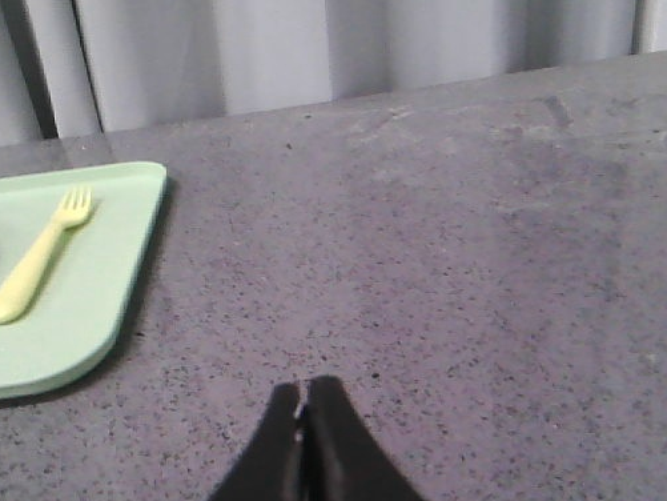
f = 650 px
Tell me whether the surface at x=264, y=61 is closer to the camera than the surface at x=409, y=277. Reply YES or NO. NO
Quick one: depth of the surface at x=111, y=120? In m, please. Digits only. 0.638
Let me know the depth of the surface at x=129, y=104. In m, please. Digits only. 0.636
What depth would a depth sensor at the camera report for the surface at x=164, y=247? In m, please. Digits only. 0.408
